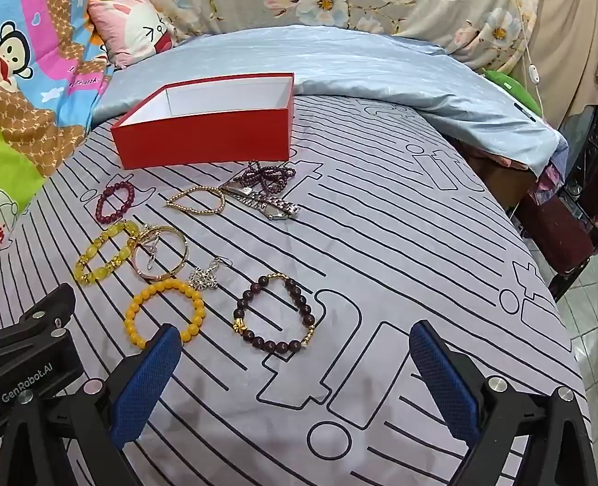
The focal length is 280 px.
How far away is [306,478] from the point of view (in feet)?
0.39

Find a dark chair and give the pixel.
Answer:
(577,225)

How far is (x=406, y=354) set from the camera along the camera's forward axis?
17.2cm

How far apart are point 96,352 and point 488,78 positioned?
1.37 m

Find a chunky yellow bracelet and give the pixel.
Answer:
(105, 251)

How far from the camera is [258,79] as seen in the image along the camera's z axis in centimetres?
40.4

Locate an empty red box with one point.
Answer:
(207,140)

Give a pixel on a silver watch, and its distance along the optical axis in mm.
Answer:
[265,205], 268 mm

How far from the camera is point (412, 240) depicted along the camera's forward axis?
0.24 meters

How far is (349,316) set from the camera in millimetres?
194

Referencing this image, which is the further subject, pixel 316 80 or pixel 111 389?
pixel 316 80

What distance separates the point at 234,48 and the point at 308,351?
0.94 meters

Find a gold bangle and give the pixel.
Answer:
[161, 251]

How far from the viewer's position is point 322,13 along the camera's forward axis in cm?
92.4

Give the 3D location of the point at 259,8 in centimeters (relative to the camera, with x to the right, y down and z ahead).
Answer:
(-16.7, -100.8, 89.5)

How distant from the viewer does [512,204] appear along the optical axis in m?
0.64

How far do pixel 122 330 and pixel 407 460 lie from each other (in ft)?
0.71

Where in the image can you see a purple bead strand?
(267, 176)

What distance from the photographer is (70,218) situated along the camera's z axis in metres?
0.26

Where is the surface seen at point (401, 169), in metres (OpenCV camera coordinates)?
(0.123, -0.088, 0.317)

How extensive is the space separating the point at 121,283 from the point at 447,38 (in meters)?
1.43

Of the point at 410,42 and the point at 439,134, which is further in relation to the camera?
the point at 410,42

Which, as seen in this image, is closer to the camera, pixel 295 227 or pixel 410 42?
pixel 295 227
